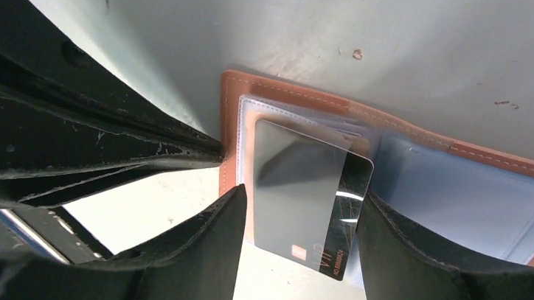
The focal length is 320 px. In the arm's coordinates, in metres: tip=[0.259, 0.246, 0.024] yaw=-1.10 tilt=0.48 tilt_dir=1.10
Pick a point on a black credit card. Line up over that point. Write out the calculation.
Black credit card: at (311, 175)
Where the gripper would land: (299, 191)
Offset right in the picture ≈ 0.005 m
Offset up in the picture ≈ 0.010 m
Picture right, in the arm's axes = (cos(yaw), sin(yaw)) = (cos(-1.10), sin(-1.10)) = (0.454, -0.891)
Picture up, in the arm's axes = (-sin(yaw), cos(yaw)) = (0.891, 0.454)
Move = offset right × picture right + offset up × picture up = 0.005 × (0.454, -0.891) + 0.010 × (0.891, 0.454) = (0.011, 0.000) m
Goal = tip + move = (0.259, 0.246) + (0.011, 0.000) = (0.270, 0.246) m
Length of the move = √(0.011² + 0.000²) = 0.011 m
Already lined up (within 0.02 m)? 0.011 < 0.02, so yes
